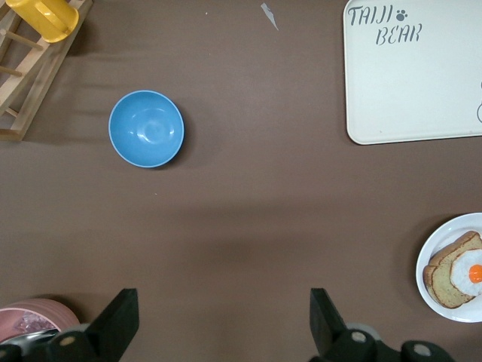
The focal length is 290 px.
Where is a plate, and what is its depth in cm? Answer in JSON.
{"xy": [469, 313], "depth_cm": 56.9}
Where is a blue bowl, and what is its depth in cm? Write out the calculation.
Position in the image: (146, 124)
Endpoints: (118, 101), (173, 156)
Span in pixels = √((173 - 118)² + (156 - 101)²) = 78 px
Real span ≈ 13.4 cm
Depth = focal length × real span / span in pixels = 290 × 13.4 / 78 = 49.8 cm
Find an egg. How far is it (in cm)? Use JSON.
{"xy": [465, 271], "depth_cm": 54.9}
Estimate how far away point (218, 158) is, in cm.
56.7
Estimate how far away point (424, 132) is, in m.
0.549
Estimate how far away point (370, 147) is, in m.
0.557
